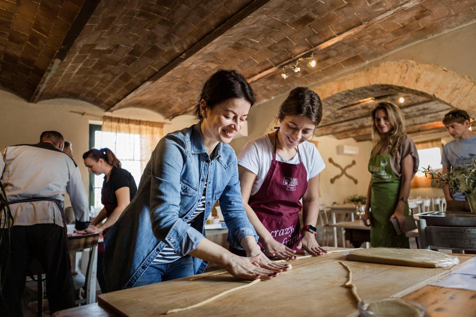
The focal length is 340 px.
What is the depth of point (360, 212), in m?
4.586
